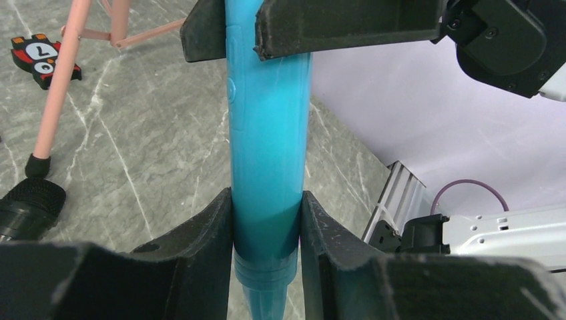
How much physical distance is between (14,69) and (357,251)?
0.465m

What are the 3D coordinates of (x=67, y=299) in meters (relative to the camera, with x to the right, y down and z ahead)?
(-0.026, 0.017, 0.034)

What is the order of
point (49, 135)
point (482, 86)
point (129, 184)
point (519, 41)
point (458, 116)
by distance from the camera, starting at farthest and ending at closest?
point (458, 116) > point (482, 86) > point (129, 184) > point (49, 135) > point (519, 41)

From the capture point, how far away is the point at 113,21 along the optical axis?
14.55 inches

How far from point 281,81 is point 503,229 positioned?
0.341 m

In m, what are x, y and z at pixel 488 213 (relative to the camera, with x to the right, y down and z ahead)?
(0.454, 0.113, 0.630)

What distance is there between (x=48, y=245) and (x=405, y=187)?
2.213 ft

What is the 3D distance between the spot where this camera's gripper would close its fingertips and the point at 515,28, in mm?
173

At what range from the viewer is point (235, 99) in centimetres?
11.0

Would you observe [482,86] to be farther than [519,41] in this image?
Yes

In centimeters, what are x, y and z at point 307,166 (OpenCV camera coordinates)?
(4.5, 0.8, 52.1)

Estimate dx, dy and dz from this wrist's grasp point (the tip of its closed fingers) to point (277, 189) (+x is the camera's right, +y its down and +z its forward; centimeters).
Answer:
(0.4, -0.6, -3.1)

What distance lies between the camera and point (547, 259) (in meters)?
0.286

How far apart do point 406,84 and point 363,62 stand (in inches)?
3.79

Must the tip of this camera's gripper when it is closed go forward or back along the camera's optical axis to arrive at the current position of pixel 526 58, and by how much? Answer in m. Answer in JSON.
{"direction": "forward", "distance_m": 0.023}

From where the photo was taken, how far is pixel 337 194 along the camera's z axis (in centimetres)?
52.5

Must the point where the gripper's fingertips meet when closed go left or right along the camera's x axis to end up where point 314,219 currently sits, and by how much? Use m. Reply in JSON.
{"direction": "right", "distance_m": 0.017}

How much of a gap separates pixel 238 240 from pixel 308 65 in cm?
8.0

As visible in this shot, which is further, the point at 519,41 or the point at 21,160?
the point at 21,160

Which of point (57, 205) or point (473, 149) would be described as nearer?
point (57, 205)

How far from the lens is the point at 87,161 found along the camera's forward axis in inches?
13.46

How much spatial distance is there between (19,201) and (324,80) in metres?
0.557

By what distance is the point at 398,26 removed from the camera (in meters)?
0.106

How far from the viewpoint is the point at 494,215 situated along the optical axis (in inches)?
13.27

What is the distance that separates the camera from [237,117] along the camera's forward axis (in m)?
0.112

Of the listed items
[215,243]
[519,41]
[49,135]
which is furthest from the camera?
[49,135]

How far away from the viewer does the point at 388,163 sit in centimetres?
68.7
